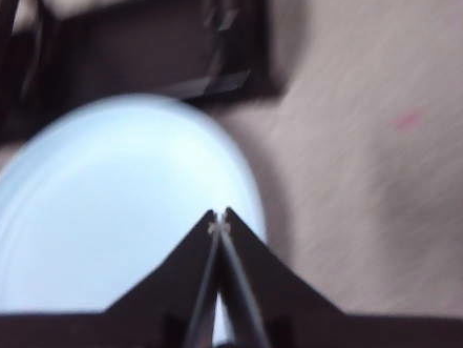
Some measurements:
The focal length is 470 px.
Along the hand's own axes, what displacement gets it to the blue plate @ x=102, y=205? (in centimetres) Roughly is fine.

8 cm left, 9 cm down, 16 cm forward.

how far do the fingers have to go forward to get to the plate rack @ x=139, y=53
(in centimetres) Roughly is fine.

24 cm.

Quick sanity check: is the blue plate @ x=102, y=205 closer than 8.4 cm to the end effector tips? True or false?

False.

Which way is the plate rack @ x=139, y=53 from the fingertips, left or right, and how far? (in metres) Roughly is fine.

0.06 m left.

